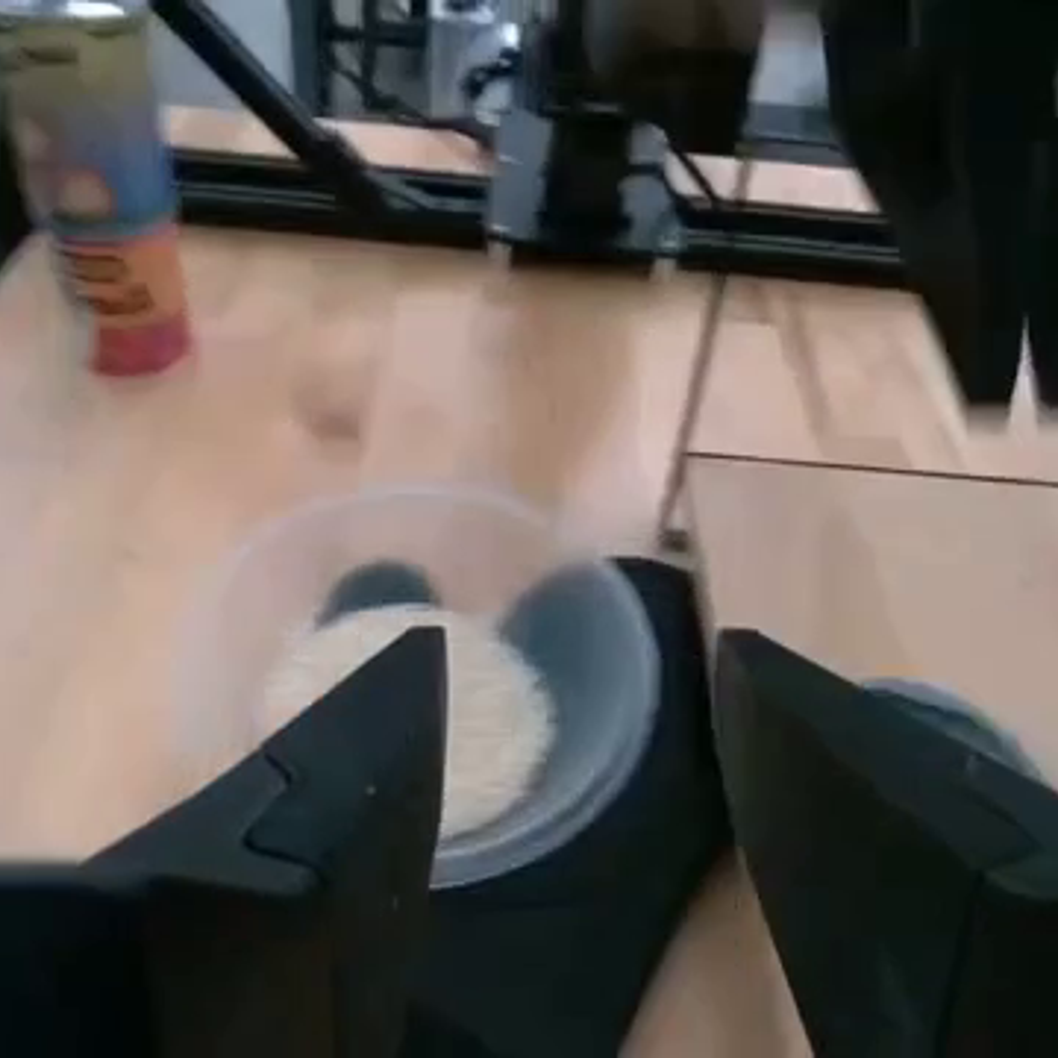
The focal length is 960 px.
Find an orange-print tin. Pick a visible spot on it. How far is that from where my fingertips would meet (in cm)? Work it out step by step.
Where the fingertips would meet: at (588, 689), depth ≈ 10.9 cm
Orange-print tin: at (72, 63), depth ≈ 40.0 cm
Ahead = object depth − fingertip depth = 40.0 − 10.9 = 29.1 cm
Right of the fingertips ≈ -19.0 cm
Down from the fingertips ≈ -21.5 cm
Total distance = √(ahead² + right² + down²) = √(29.1² + (-19.0)² + (-21.5)²) = 40.9 cm
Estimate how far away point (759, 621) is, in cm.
35.6
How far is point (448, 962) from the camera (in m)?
0.285
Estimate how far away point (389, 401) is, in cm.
51.1
